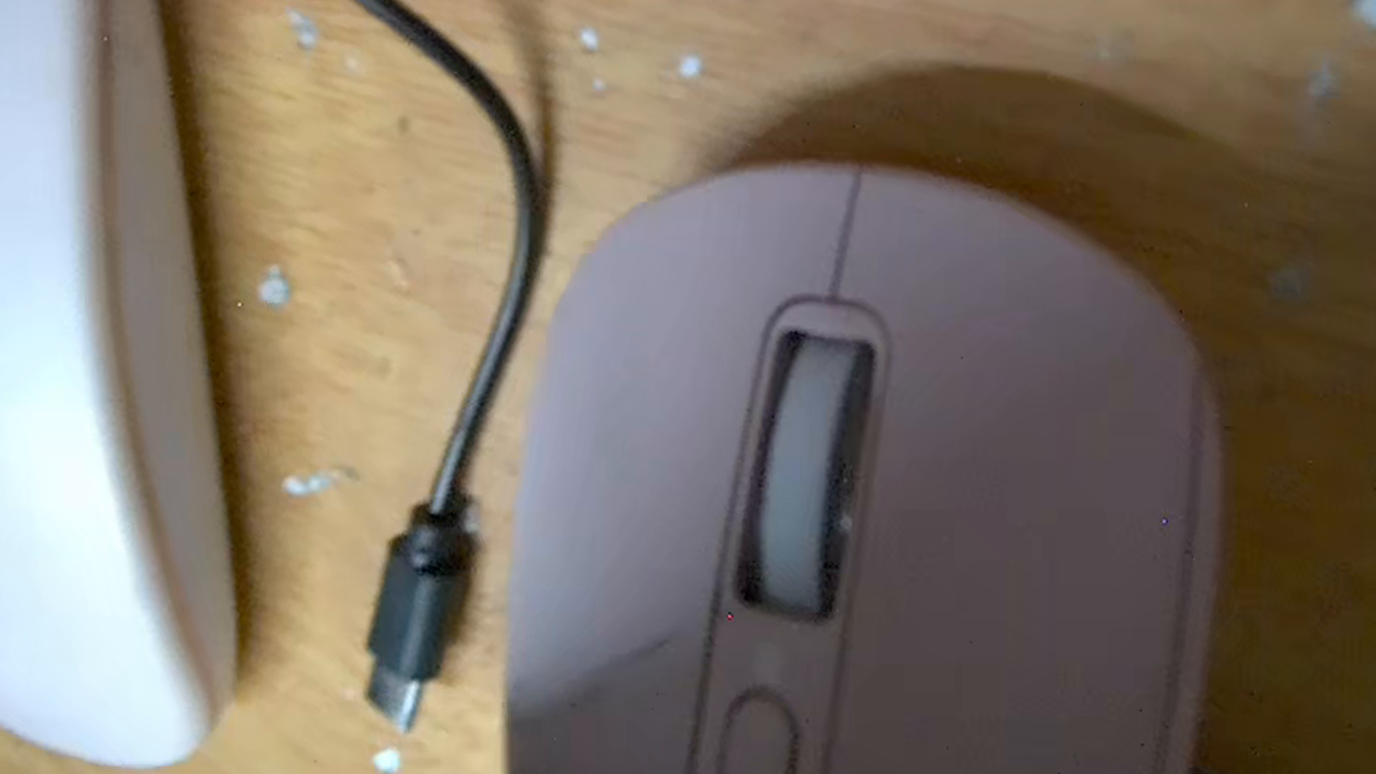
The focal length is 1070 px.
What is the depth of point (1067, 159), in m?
0.096
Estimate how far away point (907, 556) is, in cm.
7.7
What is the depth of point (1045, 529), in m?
0.076
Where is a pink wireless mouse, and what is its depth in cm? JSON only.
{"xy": [857, 542], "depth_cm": 7.8}
